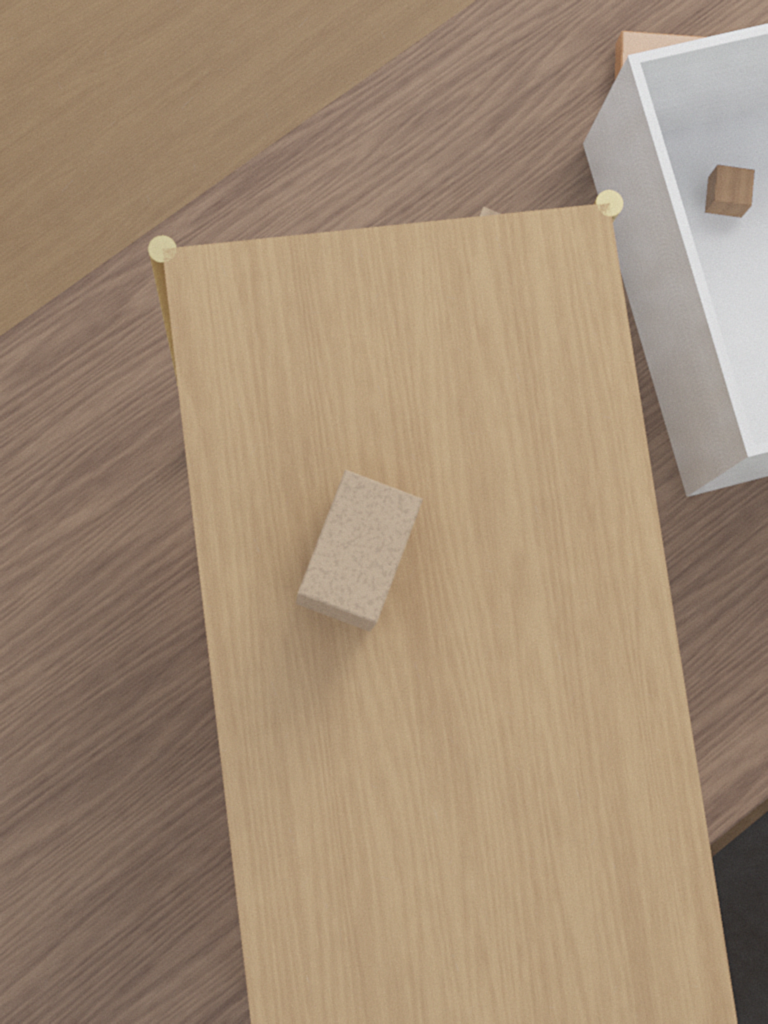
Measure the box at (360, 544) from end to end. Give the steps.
True size ≈ 6.7 cm
Edge pixels: (333, 617), (384, 484)
Size in pixels = sqrt((384 - 333)^2 + (617 - 484)^2) = 142 px
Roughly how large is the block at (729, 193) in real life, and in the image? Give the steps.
True size ≈ 3.9 cm
Edge pixels: (726, 215), (733, 167)
Size in pixels = sqrt((733 - 726)^2 + (215 - 167)^2) = 49 px
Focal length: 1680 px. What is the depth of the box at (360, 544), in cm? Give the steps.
Distance = focal length * true size / size in pixels = 1680 * 6.7 / 142 = 79.3 cm
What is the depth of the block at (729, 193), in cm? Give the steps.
Distance = focal length * true size / size in pixels = 1680 * 3.9 / 49 = 133.7 cm
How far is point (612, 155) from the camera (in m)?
1.295
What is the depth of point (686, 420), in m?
1.278
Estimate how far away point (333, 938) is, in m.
0.792
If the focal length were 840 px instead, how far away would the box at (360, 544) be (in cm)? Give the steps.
Distance = focal length * true size / size in pixels = 840 * 6.7 / 142 = 39.6 cm
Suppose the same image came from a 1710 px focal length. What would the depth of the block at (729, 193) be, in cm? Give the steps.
Distance = focal length * true size / size in pixels = 1710 * 3.9 / 49 = 136.1 cm
